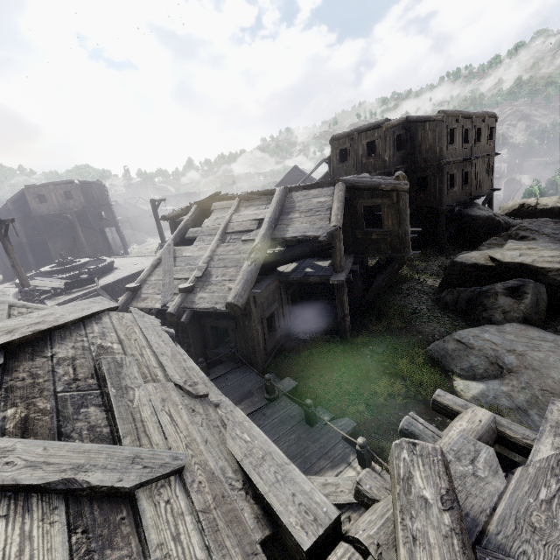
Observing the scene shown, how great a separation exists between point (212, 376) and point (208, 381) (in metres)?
5.40

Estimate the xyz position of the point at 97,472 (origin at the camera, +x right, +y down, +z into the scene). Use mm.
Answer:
(-1374, 1447, 2109)

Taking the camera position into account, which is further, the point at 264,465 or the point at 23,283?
the point at 23,283

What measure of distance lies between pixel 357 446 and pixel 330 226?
21.2ft

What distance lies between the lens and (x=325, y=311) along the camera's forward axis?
13.1 meters

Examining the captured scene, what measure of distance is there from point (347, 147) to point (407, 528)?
21542mm

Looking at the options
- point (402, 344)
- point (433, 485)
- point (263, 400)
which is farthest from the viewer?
point (402, 344)

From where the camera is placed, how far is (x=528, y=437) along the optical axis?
3.04 meters

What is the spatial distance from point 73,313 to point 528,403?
9.46m

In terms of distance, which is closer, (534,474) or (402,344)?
(534,474)

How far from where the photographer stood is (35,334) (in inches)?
127

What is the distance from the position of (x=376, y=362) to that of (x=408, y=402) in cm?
188

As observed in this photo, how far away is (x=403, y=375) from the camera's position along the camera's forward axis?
8.36 m

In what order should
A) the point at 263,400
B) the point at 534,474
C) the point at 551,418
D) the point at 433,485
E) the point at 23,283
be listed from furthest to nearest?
1. the point at 23,283
2. the point at 263,400
3. the point at 551,418
4. the point at 534,474
5. the point at 433,485

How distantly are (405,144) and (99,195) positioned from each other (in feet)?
112

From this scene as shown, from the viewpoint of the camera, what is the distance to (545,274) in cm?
1023

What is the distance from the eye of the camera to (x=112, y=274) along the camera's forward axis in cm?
2056

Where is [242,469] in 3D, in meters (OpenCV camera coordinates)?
(-0.36, 1.86, 2.74)

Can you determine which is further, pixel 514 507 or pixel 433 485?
pixel 514 507

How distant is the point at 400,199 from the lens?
10414 mm

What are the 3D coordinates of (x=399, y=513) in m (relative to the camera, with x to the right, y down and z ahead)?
(0.80, 1.55, 1.86)

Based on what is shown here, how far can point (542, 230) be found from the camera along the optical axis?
580 inches

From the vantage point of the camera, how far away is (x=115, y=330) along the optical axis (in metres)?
4.23
